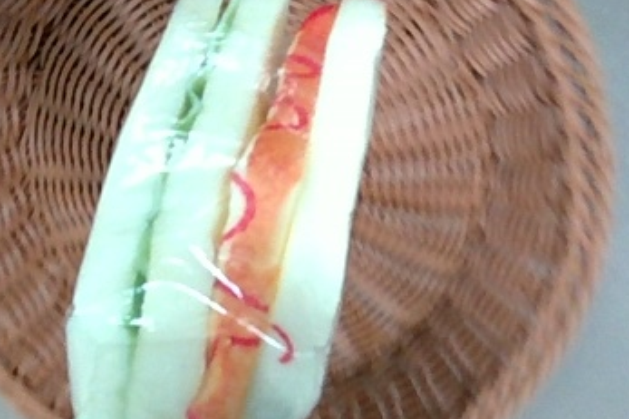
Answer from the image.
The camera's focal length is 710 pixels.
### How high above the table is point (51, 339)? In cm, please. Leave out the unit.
3.2

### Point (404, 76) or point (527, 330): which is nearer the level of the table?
point (404, 76)

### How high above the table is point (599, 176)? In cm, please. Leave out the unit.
5.7

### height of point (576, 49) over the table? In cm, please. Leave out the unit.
5.8

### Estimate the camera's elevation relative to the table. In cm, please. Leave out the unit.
31.8

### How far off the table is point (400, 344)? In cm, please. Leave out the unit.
1.6

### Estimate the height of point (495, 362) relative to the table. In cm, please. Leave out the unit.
5.0

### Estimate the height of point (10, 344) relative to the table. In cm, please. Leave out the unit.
4.6

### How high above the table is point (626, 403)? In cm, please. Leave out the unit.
0.0

